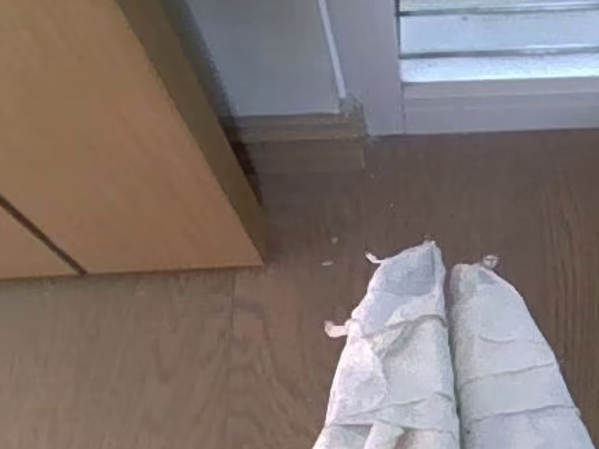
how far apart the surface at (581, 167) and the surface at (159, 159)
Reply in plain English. 0.392 m
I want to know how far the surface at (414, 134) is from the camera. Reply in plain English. 0.823 m or so.
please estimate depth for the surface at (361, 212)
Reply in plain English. The surface at (361, 212) sits about 0.799 m away.
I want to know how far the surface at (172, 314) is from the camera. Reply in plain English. Close to 0.788 m.
